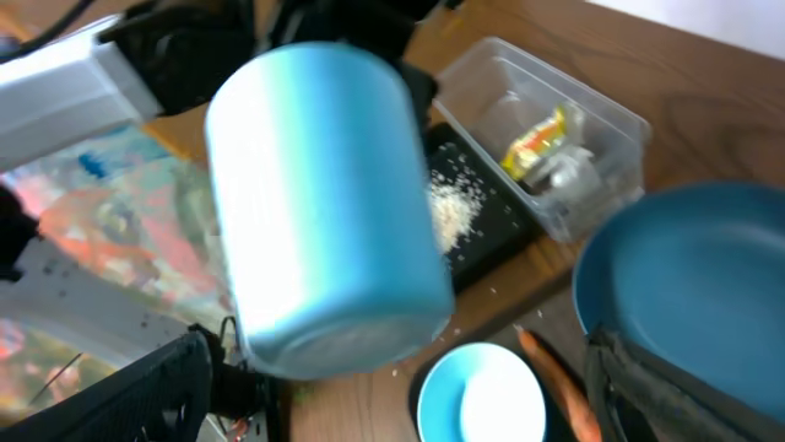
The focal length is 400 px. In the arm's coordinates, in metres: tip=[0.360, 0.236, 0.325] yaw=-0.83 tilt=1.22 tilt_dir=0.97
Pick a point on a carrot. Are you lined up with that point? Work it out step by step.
Carrot: pixel (570, 399)
Going straight down, the gripper lands: below the image
Error right in the image ≈ -0.008 m
Error up in the image ≈ 0.073 m
Image right, in the arm's axes = (cos(yaw), sin(yaw)) = (cos(-0.83), sin(-0.83)) = (0.675, -0.738)
Image up, in the arm's axes = (-sin(yaw), cos(yaw)) = (0.738, 0.675)
Move = error right * image right + error up * image up = -0.008 * (0.675, -0.738) + 0.073 * (0.738, 0.675) = (0.048, 0.055) m
Goal = tip + move = (0.360, 0.236) + (0.048, 0.055) = (0.408, 0.291) m
Distance to move = sqrt(0.048^2 + 0.055^2) = 0.073 m
Lined up (within 0.02 m)? 0.073 >= 0.02, so no
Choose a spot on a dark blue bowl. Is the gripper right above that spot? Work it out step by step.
Dark blue bowl: pixel (680, 276)
Going straight down, the gripper lands: below the image
Error right in the image ≈ 0.112 m
Error up in the image ≈ 0.167 m
Image right, in the arm's axes = (cos(yaw), sin(yaw)) = (cos(-0.83), sin(-0.83)) = (0.675, -0.738)
Image up, in the arm's axes = (-sin(yaw), cos(yaw)) = (0.738, 0.675)
Move = error right * image right + error up * image up = 0.112 * (0.675, -0.738) + 0.167 * (0.738, 0.675) = (0.199, 0.030) m
Goal = tip + move = (0.360, 0.236) + (0.199, 0.030) = (0.559, 0.266) m
Distance to move = sqrt(0.199^2 + 0.030^2) = 0.201 m
Lined up (within 0.02 m)? 0.201 >= 0.02, so no
